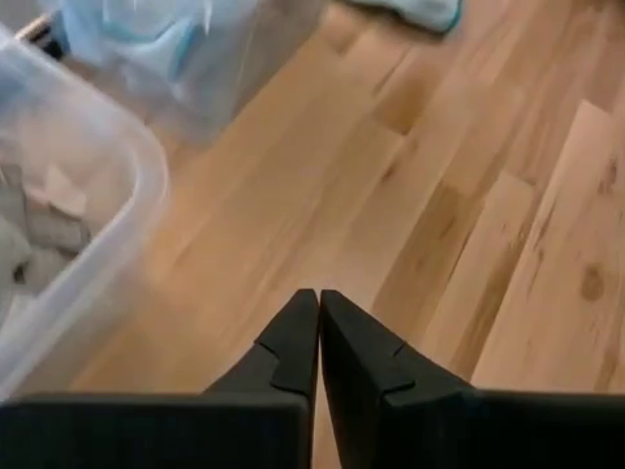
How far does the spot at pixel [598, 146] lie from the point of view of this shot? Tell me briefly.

I'd say 43.3 cm.

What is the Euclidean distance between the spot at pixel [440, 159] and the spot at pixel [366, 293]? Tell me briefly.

Best guess: 14.8 cm.

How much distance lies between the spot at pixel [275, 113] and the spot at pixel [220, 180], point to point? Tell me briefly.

It comes to 8.1 cm.

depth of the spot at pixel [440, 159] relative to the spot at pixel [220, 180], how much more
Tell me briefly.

Close to 5.8 cm.

